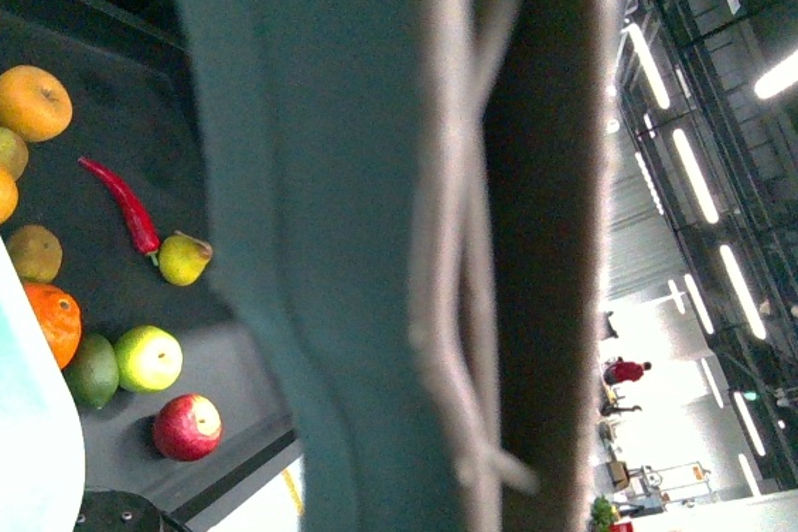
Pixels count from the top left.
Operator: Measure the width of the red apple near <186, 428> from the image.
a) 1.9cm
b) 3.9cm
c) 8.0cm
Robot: c
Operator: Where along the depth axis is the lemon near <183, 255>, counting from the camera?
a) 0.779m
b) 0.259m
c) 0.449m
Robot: a
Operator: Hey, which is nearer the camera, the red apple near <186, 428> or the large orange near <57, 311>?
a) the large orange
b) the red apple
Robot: a
